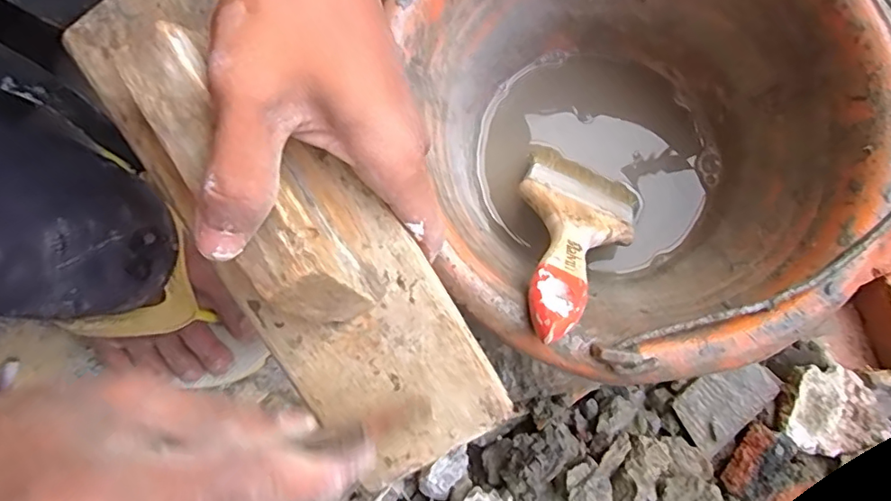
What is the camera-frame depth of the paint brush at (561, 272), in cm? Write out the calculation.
Opposite edges: (591, 169), (543, 343)
Physical size parallel to the image plane ≈ 9.8 cm
Size in the image = sqrt((591 - 543)^2 + (343 - 169)^2) = 180 px
Focal length ≈ 540 px
Depth = focal length * physical size / size in the image = 540 * 9.8 / 180 = 29.4 cm
